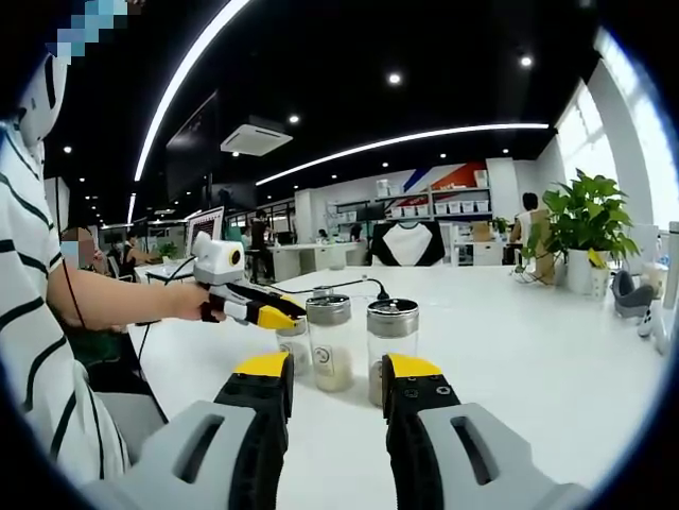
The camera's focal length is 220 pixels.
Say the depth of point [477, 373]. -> about 230 millimeters
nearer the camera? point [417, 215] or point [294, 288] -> point [294, 288]
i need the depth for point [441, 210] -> about 4507 millimeters
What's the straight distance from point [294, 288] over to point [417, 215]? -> about 4582 millimeters
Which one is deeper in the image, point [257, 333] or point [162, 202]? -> point [162, 202]
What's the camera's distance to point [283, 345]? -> about 292 millimeters
